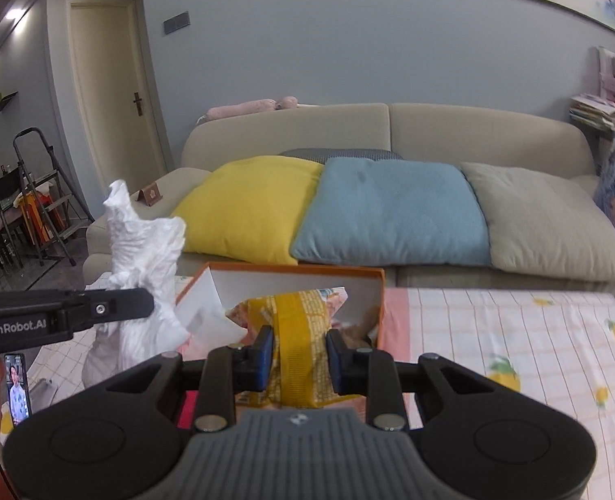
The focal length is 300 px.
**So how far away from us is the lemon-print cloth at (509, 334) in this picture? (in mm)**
407

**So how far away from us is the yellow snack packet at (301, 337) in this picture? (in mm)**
125

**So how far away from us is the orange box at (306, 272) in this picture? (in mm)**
453

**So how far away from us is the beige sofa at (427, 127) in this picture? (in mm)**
1043

